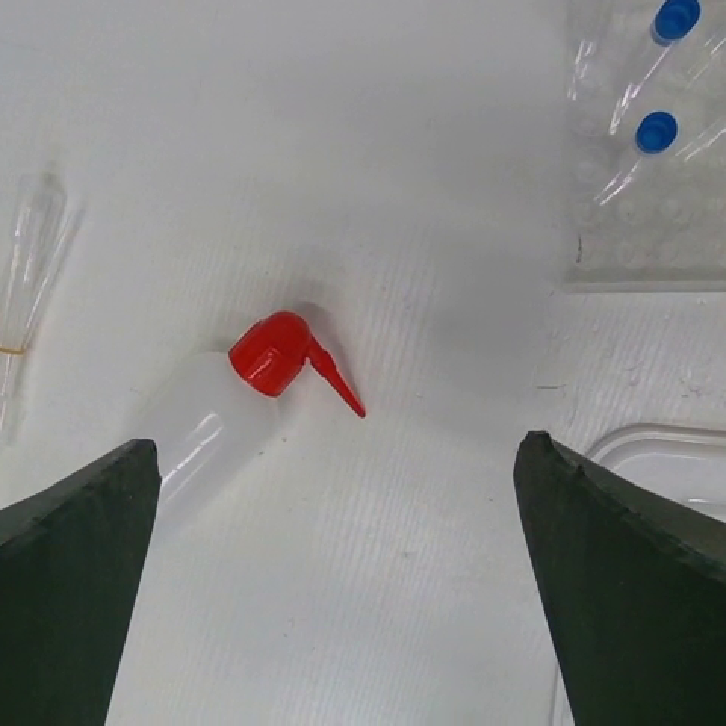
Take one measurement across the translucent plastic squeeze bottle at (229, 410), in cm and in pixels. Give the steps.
Actual span ≈ 5.9 cm
Endpoints: (198, 356), (255, 454)
Apparent span = √((255 - 198)² + (454 - 356)²) = 113 px
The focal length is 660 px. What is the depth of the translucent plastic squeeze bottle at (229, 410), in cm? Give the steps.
Distance from the camera = focal length · actual span / apparent span = 660 · 5.9 / 113 = 34.5 cm
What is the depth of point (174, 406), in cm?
33.3
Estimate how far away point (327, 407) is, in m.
0.36
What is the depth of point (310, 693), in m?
0.38
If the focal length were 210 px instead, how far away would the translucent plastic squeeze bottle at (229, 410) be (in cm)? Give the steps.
Distance from the camera = focal length · actual span / apparent span = 210 · 5.9 / 113 = 11.0 cm
